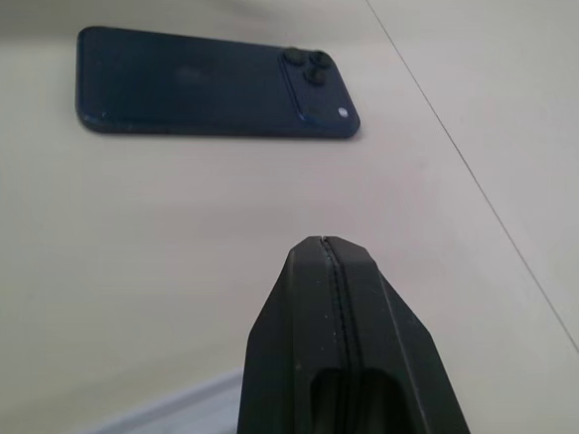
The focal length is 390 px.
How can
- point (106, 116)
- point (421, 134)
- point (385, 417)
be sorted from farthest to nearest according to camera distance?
point (421, 134) → point (106, 116) → point (385, 417)

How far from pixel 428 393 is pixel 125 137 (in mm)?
186

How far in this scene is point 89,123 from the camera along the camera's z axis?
7.32 inches

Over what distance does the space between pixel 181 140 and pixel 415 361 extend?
17.7cm

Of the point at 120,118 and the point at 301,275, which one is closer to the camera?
the point at 301,275

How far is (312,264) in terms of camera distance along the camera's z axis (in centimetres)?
7.4

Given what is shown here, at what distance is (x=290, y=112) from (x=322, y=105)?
24 mm

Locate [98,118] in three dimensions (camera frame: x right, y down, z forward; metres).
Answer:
(-0.091, -0.047, 0.187)

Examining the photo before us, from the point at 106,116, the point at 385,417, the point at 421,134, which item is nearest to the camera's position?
the point at 385,417

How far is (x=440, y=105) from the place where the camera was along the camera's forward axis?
300mm

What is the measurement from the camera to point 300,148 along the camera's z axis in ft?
0.757

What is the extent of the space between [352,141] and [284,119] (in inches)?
1.89

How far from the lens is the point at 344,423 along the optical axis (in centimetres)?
6.2

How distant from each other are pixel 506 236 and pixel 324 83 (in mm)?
152

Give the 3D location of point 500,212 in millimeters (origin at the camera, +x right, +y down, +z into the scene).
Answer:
(139, -3, 258)

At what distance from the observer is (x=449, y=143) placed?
27.9 cm

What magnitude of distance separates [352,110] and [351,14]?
0.125m

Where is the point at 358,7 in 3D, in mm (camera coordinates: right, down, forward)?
(59, -179, 335)

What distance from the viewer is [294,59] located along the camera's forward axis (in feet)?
0.831

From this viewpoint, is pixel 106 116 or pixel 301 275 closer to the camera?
pixel 301 275

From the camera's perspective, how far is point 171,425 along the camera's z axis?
0.437 feet

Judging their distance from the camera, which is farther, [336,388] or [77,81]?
[77,81]

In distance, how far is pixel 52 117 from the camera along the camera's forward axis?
0.615 ft
